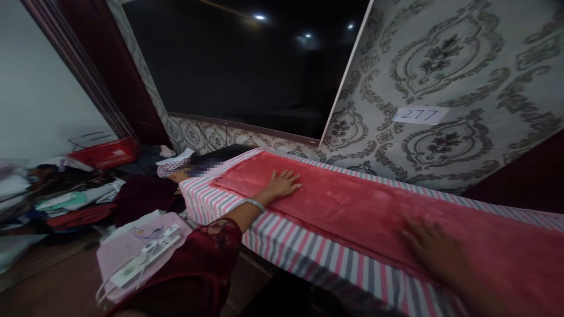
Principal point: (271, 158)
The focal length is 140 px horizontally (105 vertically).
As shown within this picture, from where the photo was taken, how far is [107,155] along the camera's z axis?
3.873ft

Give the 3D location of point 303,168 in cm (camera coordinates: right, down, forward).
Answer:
(14.7, 5.9, 64.6)

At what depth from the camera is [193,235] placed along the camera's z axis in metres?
0.254

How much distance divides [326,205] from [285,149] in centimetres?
50.7

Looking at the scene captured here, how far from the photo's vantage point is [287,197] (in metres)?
0.477

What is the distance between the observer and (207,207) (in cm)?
49.4

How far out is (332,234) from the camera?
0.376 meters

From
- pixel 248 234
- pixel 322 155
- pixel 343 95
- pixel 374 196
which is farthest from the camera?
pixel 322 155

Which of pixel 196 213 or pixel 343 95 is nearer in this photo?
pixel 343 95

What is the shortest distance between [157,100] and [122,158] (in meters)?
0.726

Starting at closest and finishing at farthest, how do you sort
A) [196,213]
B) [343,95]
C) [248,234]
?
1. [248,234]
2. [343,95]
3. [196,213]

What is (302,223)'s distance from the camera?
40.2cm

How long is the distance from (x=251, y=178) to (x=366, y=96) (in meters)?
0.609

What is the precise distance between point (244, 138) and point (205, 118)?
36.9 centimetres

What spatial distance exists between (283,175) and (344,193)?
231 mm

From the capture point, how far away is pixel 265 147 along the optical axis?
0.931 meters

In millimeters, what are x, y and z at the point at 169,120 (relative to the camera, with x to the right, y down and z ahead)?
(-1017, -497, 1409)

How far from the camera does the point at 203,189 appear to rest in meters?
0.525

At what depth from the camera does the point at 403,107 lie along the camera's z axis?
20.25 inches

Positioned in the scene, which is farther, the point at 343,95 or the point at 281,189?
the point at 343,95

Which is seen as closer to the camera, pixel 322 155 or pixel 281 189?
pixel 281 189

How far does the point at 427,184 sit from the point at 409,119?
1.316ft

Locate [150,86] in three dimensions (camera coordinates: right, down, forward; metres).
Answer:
(-1.019, -0.792, 1.196)
